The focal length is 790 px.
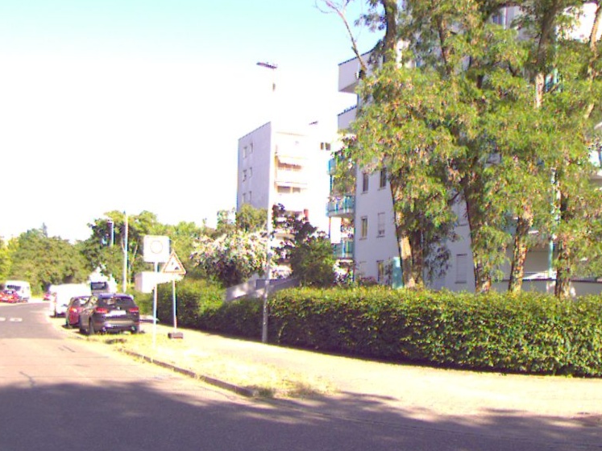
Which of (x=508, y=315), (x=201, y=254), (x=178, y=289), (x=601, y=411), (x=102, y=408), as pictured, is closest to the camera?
(x=102, y=408)

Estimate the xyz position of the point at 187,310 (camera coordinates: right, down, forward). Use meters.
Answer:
(-4.86, 3.53, 34.04)

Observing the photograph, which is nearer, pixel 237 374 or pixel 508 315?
pixel 237 374

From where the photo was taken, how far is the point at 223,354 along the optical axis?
18.4 m

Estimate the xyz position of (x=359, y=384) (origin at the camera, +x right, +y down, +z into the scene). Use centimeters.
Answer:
(103, 264, 1348)

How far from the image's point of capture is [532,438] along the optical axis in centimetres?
918

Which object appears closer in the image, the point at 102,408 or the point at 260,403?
the point at 102,408

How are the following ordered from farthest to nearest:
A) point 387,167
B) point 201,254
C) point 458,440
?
point 201,254, point 387,167, point 458,440

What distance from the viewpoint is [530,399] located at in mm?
12077

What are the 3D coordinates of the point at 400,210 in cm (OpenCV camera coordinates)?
(281, -38, 2228)

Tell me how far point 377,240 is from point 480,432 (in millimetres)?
38298

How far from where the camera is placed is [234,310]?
28.5m

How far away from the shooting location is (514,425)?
1005cm

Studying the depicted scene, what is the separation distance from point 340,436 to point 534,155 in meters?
12.1

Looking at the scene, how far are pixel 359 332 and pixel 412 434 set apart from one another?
10471mm

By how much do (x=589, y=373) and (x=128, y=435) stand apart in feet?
33.7

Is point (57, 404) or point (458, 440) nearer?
point (458, 440)

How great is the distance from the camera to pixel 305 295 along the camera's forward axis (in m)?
22.5

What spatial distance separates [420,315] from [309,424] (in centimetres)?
807

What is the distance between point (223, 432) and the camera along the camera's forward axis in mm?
8755

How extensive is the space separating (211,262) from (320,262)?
41.2ft

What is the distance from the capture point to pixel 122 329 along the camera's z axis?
89.2 ft

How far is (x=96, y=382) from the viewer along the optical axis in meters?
13.3
